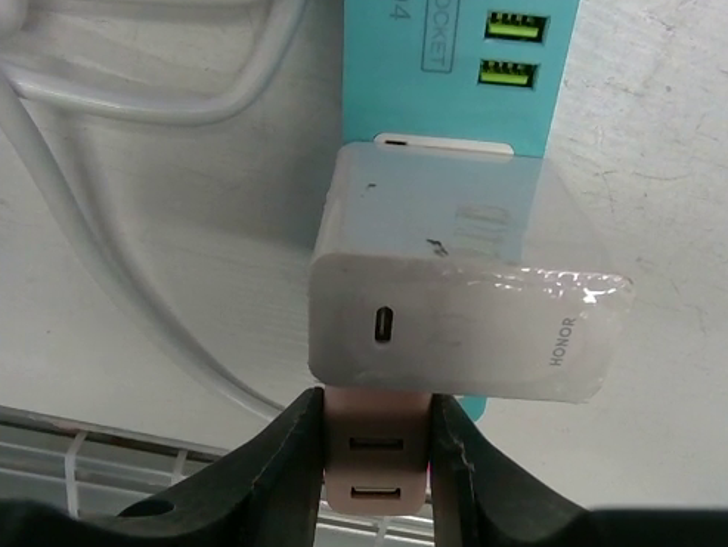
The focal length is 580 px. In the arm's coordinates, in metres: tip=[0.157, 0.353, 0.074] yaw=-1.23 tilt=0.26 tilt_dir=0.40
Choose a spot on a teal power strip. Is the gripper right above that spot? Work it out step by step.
Teal power strip: pixel (451, 58)
Where the gripper would land: (379, 405)
Offset right in the picture ≈ 0.015 m
Offset up in the picture ≈ 0.078 m
Picture right, in the arm's axes = (cos(yaw), sin(yaw)) = (cos(-1.23), sin(-1.23)) = (0.334, -0.942)
Picture up, in the arm's axes = (-sin(yaw), cos(yaw)) = (0.942, 0.334)
Move = offset right * picture right + offset up * picture up = 0.015 * (0.334, -0.942) + 0.078 * (0.942, 0.334) = (0.078, 0.012) m
Target = tip + move = (0.157, 0.353) + (0.078, 0.012) = (0.235, 0.365) m
Distance to move = sqrt(0.078^2 + 0.012^2) = 0.079 m
Lined up (within 0.02 m)? 0.079 >= 0.02, so no
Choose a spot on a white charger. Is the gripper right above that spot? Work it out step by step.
White charger: pixel (464, 280)
Where the gripper would land: (379, 405)
Offset right in the picture ≈ 0.016 m
Offset up in the picture ≈ 0.053 m
Picture right, in the arm's axes = (cos(yaw), sin(yaw)) = (cos(-1.23), sin(-1.23)) = (0.334, -0.942)
Picture up, in the arm's axes = (-sin(yaw), cos(yaw)) = (0.942, 0.334)
Move = offset right * picture right + offset up * picture up = 0.016 * (0.334, -0.942) + 0.053 * (0.942, 0.334) = (0.055, 0.003) m
Target = tip + move = (0.157, 0.353) + (0.055, 0.003) = (0.212, 0.356) m
Distance to move = sqrt(0.055^2 + 0.003^2) = 0.055 m
Lined up (within 0.02 m)? 0.055 >= 0.02, so no
